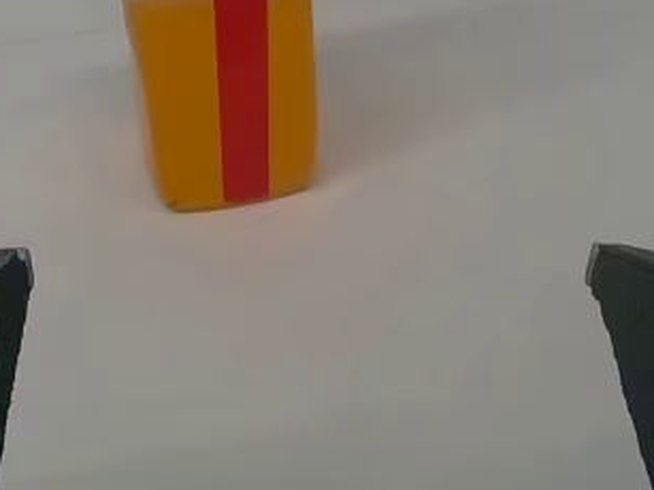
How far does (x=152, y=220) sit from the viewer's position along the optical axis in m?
0.217

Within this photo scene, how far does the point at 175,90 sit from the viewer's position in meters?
0.205

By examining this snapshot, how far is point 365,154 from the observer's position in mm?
238

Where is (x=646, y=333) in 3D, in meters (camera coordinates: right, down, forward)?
(0.034, 0.009, 0.096)

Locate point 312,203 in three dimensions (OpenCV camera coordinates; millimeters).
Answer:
(-4, -11, 223)

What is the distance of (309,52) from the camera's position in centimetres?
20.9

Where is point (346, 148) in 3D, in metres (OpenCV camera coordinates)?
(0.005, -0.028, 0.240)

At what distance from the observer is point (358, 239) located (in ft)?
0.691

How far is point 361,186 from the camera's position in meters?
0.226

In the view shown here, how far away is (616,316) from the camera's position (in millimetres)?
103

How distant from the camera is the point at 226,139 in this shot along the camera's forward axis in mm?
214

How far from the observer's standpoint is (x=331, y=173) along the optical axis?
23.2cm
